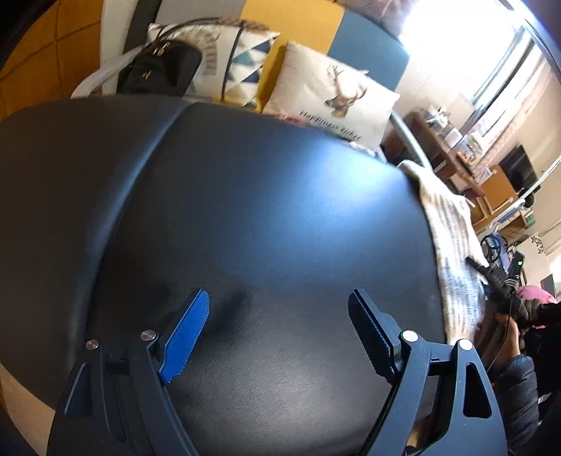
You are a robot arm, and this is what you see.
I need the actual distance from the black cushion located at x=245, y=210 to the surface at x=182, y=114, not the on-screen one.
About 0.227 metres.
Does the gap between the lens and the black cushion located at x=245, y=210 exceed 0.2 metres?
Yep.
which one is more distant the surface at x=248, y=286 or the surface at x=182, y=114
The surface at x=182, y=114.
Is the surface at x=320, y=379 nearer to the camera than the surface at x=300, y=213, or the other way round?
The surface at x=320, y=379.
